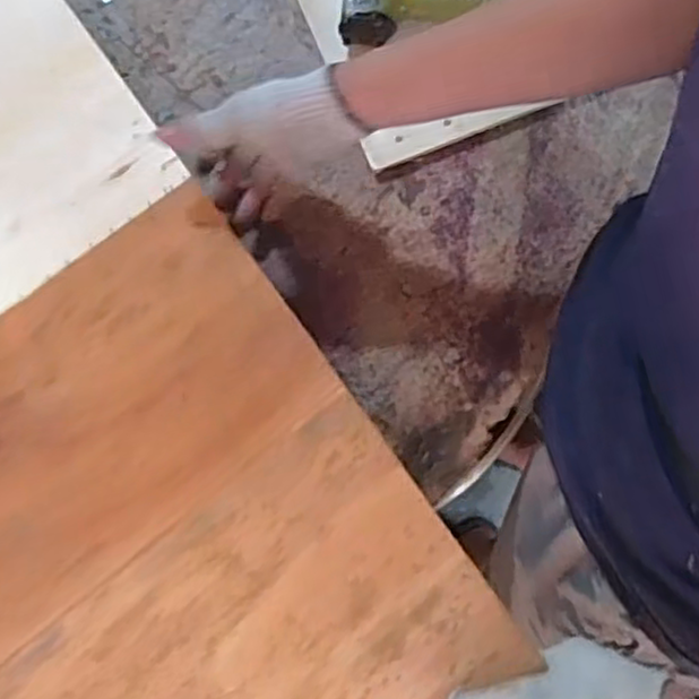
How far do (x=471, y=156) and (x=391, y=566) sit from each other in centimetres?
34.7

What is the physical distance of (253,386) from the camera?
23.56 inches

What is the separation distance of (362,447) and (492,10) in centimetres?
31.6

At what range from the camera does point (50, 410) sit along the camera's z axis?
0.611 metres

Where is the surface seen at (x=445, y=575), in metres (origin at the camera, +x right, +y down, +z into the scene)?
(0.069, 0.151, 0.563)

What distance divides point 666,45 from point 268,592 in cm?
45.0

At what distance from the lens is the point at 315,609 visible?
57.9 centimetres

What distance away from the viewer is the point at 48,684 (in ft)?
1.964

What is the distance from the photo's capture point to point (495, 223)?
672 millimetres

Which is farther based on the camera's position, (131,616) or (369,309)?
(369,309)

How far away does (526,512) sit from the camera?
63.5 centimetres

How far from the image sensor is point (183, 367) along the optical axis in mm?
607

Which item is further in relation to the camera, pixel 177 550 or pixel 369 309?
pixel 369 309

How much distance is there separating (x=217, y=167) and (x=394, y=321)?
0.200 metres

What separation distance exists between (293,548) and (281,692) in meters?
0.094

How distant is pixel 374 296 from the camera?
670 mm

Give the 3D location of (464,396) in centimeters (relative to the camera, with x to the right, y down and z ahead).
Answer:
(9.9, 3.5, 65.8)

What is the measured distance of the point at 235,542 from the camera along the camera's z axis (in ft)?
1.935

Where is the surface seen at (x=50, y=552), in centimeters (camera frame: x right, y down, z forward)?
(-20.9, 13.9, 60.5)

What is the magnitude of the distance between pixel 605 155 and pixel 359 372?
11.41 inches
